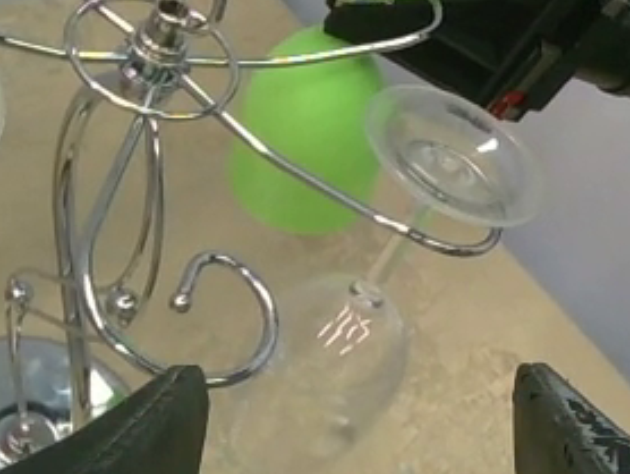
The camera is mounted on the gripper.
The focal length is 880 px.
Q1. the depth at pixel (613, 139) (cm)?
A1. ~73.9cm.

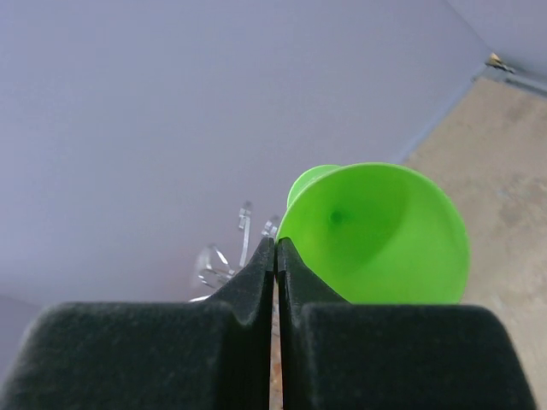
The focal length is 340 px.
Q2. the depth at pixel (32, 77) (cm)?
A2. ~63.3cm.

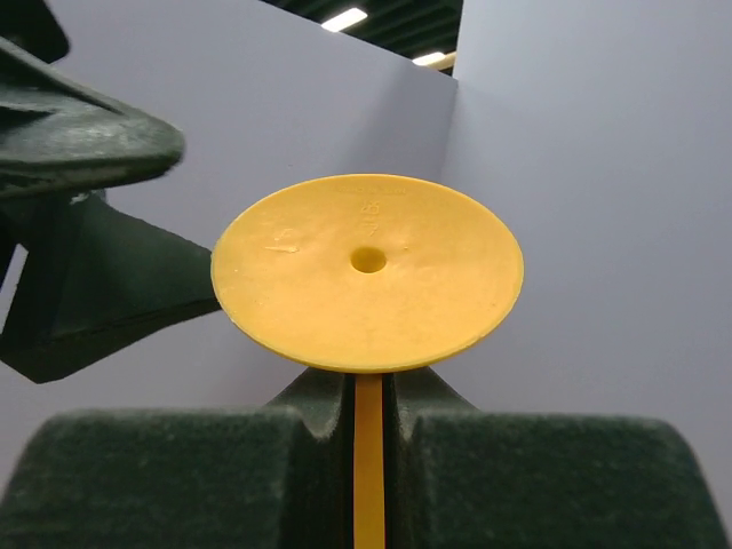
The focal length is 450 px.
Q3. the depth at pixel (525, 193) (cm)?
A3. ~66.7cm.

